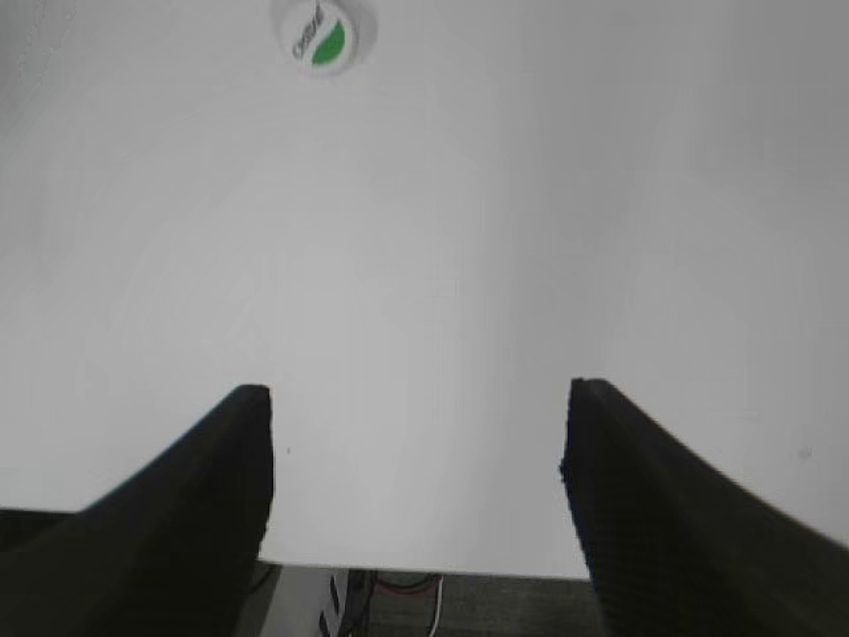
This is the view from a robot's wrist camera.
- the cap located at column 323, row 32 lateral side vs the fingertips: left
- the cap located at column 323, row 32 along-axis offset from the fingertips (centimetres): 21
